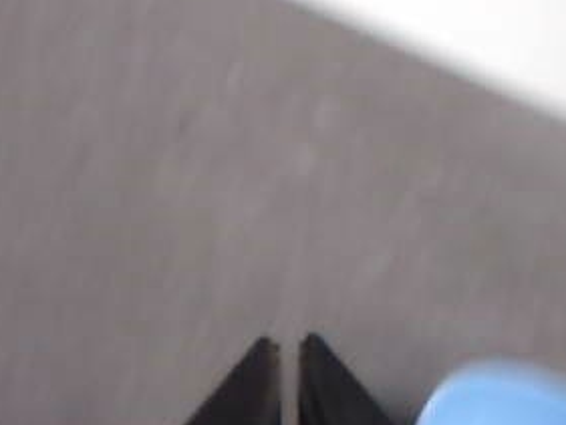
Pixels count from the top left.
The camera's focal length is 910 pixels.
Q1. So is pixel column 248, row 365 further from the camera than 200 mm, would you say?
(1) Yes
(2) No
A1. 2

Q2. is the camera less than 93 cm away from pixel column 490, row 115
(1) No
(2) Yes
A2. 2

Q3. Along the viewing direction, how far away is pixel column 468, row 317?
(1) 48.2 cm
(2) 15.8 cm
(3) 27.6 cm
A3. 1

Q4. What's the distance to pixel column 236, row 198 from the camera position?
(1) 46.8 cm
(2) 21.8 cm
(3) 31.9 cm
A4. 1

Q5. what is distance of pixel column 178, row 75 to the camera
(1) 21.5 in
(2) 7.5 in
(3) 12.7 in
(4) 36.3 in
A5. 1

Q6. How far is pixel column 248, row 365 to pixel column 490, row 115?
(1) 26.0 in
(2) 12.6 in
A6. 1

